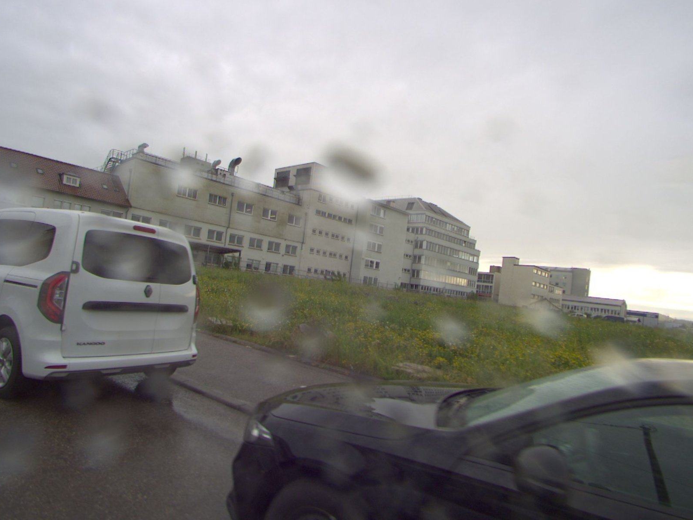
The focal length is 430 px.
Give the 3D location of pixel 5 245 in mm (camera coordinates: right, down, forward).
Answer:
(-3441, -142, 4175)

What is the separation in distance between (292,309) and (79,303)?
763 centimetres

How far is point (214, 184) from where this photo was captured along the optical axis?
5982cm

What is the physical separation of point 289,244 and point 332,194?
13.0 metres

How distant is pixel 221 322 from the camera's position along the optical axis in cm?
862

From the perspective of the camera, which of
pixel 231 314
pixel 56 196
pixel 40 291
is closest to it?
pixel 40 291

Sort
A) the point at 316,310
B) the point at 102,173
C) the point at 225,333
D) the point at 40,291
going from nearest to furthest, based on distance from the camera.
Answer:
the point at 40,291, the point at 225,333, the point at 316,310, the point at 102,173

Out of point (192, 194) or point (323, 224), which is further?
point (323, 224)

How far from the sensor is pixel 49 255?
3.81m

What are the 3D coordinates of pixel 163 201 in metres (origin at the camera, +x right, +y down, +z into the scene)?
(-23.75, -7.27, 54.73)

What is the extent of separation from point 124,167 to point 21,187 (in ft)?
42.0

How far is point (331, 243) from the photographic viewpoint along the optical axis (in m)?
77.1

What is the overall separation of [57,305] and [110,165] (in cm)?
6175

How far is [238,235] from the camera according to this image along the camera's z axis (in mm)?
63264

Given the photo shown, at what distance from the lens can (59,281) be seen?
3.60 meters

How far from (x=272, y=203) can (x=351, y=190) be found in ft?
60.4

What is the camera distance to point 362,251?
261 feet

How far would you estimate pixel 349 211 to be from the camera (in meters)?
80.0

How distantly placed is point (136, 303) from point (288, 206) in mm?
66414

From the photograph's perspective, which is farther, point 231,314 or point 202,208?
point 202,208

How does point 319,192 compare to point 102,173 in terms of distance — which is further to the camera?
point 319,192

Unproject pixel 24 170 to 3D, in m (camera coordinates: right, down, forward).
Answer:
(-35.28, -9.41, 45.51)

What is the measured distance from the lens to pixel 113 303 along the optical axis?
13.1 ft
